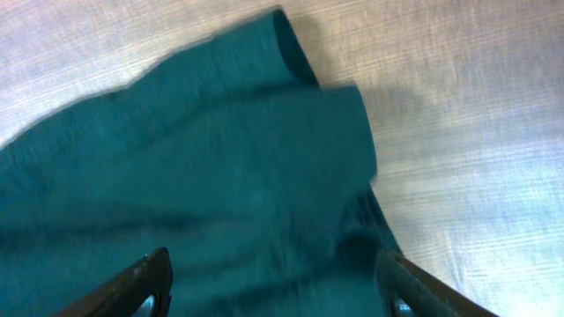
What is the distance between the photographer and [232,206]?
7.38 inches

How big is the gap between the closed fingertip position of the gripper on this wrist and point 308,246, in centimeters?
8.1

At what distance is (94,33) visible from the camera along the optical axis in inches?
9.28

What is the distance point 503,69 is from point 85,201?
0.297m

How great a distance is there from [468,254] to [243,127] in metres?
0.151

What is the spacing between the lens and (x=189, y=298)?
19.3cm

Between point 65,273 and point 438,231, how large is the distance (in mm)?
267

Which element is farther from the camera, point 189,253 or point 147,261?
point 189,253

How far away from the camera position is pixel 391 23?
179mm

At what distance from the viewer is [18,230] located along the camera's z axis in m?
0.229

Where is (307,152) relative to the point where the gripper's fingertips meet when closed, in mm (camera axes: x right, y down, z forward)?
(17, -38, 76)

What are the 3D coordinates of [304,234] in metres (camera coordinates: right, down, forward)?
(0.015, 0.047, 0.173)

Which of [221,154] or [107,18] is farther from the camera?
[107,18]

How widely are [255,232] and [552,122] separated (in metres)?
0.180

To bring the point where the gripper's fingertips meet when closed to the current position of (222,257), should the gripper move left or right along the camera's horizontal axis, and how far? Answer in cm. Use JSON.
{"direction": "left", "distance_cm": 3.7}

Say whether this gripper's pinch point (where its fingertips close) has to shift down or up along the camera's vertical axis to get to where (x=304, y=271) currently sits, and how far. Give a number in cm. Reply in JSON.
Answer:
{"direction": "down", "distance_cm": 3.4}

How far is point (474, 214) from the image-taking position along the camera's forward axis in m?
0.161

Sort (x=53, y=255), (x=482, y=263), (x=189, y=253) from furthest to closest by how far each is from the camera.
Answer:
(x=53, y=255), (x=189, y=253), (x=482, y=263)

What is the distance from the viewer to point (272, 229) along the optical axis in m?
0.178

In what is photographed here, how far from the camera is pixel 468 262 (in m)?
0.160

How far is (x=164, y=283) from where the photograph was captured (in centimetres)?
8.9

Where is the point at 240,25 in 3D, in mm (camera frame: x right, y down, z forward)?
(-28, -95, 203)

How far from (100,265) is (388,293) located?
0.705ft

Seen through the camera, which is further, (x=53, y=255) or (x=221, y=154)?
(x=53, y=255)

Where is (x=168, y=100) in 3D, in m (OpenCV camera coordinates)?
(-0.076, -0.039, 0.195)

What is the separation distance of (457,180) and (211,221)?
155mm

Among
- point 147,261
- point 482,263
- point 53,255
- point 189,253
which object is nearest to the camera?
point 147,261
